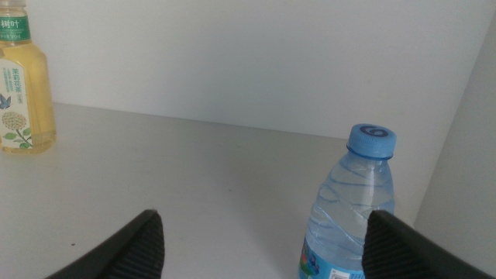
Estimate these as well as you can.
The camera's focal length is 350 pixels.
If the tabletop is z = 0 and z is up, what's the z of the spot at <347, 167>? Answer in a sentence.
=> It's 14.0 centimetres up.
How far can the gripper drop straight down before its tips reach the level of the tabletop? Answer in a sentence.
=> The tips are 17.6 centimetres up.
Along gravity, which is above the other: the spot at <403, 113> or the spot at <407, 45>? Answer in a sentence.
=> It's the spot at <407, 45>.
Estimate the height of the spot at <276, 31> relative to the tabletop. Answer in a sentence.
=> Its height is 17.6 centimetres.
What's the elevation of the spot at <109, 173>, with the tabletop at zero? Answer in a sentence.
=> Its height is 0.0 centimetres.
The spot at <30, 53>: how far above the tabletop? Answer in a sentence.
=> Its height is 13.0 centimetres.
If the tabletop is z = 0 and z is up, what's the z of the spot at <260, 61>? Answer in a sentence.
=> It's 12.5 centimetres up.
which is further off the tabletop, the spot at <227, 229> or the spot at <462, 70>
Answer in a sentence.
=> It's the spot at <462, 70>.
